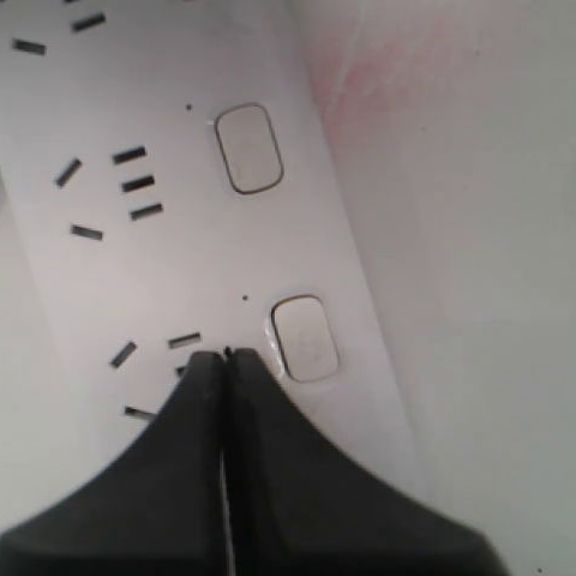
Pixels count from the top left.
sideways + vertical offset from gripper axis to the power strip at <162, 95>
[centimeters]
Left: 1.3 cm, then up: 6.2 cm.
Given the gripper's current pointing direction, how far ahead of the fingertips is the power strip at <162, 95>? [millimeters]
18 mm.
